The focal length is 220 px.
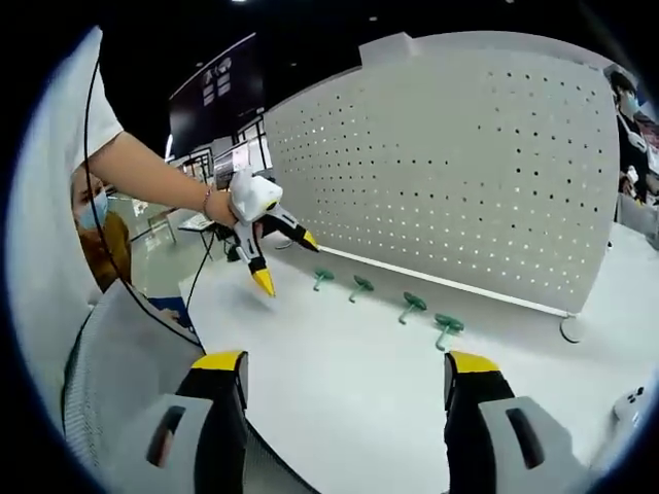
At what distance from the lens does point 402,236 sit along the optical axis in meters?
0.371

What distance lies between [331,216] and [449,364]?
1.349 feet

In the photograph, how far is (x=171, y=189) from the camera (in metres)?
0.271

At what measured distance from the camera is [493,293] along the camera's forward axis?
11.36 inches

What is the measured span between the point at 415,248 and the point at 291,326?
243mm

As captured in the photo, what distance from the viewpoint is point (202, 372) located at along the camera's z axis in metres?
0.075

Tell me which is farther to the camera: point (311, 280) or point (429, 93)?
point (311, 280)

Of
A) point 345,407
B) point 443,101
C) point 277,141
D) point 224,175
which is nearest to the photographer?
point 345,407

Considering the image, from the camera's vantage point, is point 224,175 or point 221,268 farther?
point 224,175

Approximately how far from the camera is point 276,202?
326mm

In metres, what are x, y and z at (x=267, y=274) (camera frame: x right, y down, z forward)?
(-0.121, 0.035, 0.338)

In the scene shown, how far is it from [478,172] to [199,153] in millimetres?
5423

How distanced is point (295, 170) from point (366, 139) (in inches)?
8.55

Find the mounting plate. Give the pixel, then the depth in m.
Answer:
(463, 165), 0.245 m

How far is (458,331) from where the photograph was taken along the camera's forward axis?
0.254 meters

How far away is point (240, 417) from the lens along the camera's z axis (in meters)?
0.068

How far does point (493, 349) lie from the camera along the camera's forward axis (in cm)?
21.0

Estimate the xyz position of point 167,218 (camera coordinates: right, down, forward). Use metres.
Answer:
(-3.362, -0.659, 3.168)
